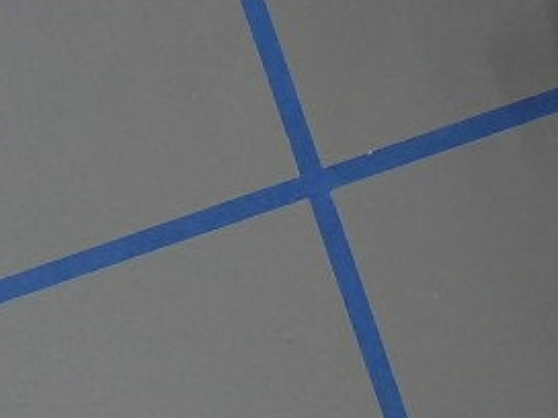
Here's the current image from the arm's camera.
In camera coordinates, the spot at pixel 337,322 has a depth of 0.412 meters.
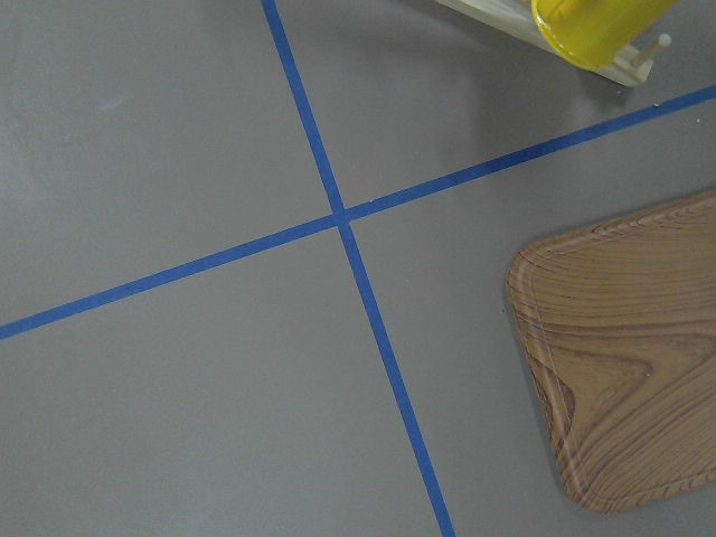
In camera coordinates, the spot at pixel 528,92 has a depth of 0.410 meters.
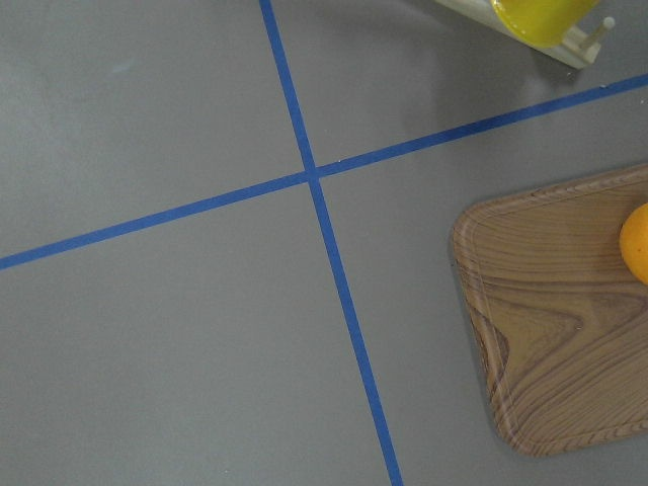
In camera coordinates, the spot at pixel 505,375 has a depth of 0.393 meters.
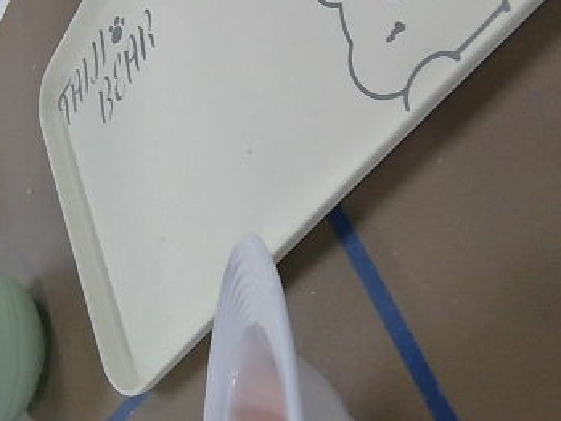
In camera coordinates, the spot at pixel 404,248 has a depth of 0.314 meters.
